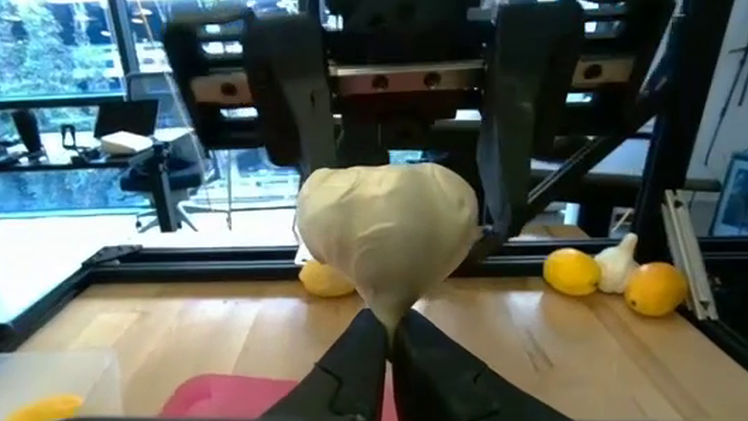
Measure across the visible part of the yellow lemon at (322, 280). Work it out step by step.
Real size ≈ 6.2 cm
Endpoints: (301, 270), (348, 293)
Size in pixels = √((348 - 301)² + (293 - 270)²) = 52 px
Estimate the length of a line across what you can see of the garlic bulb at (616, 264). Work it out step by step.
Real size ≈ 5.5 cm
Endpoints: (616, 246), (616, 293)
Size in pixels = 293 - 246 = 47 px
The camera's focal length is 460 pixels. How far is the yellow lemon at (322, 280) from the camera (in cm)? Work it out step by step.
Distance from the camera = focal length × real size / size in pixels = 460 × 6.2 / 52 = 54.8 cm
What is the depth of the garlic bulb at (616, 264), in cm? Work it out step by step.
Distance from the camera = focal length × real size / size in pixels = 460 × 5.5 / 47 = 53.8 cm
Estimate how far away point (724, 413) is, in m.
0.360
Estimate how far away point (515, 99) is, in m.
0.143
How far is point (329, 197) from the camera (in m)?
0.102
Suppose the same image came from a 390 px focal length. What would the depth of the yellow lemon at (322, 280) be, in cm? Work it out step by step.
Distance from the camera = focal length × real size / size in pixels = 390 × 6.2 / 52 = 46.5 cm
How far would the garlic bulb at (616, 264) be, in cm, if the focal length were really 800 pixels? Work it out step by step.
Distance from the camera = focal length × real size / size in pixels = 800 × 5.5 / 47 = 93.6 cm
